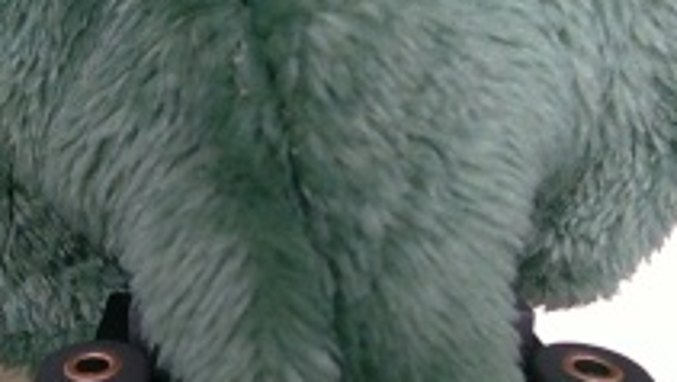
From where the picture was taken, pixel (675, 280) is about 29.9 centimeters away.
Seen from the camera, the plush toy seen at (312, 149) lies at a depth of 7.0 centimeters.
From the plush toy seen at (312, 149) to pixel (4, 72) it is 3.7 centimeters.
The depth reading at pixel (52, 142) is 7.6 centimeters.
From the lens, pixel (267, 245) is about 7.0 centimeters away.
